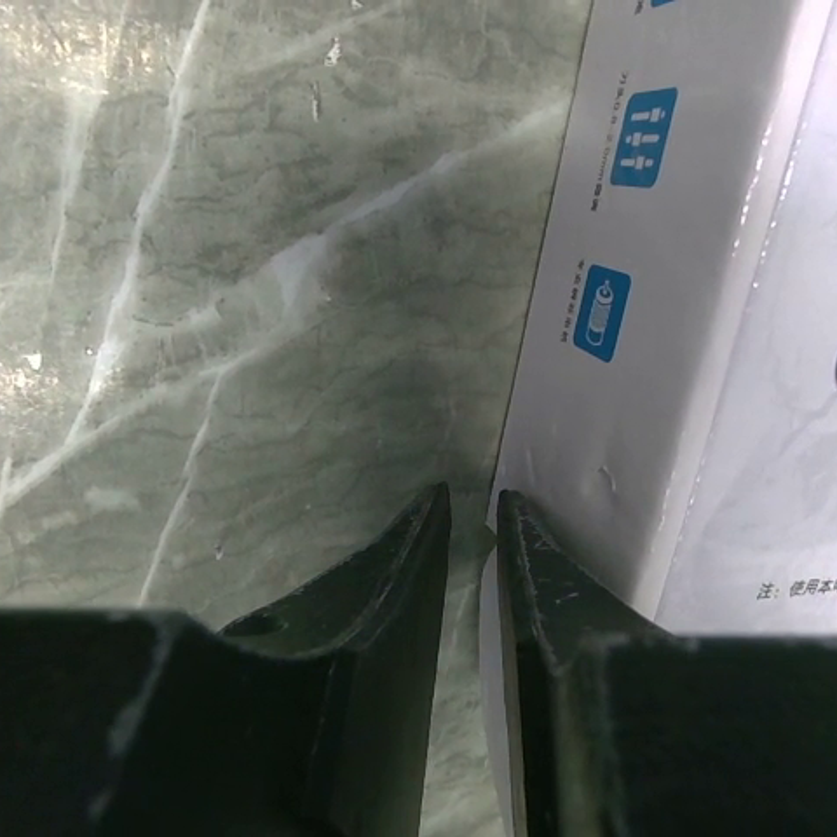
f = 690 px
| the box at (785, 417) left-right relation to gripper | Right. |
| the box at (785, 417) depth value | 12 centimetres. |
